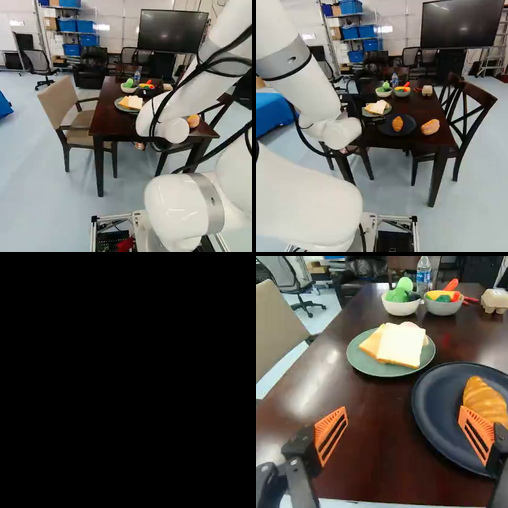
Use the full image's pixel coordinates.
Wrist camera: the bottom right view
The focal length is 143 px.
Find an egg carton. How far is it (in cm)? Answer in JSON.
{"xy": [496, 300], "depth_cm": 59.4}
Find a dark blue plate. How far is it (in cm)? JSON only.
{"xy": [442, 439], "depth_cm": 23.7}
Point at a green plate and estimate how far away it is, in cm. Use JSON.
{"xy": [358, 362], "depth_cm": 38.9}
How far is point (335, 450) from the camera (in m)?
0.237
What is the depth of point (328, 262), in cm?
281.7
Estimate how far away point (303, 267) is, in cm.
297.2
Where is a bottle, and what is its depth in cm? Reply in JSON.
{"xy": [423, 272], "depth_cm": 61.6}
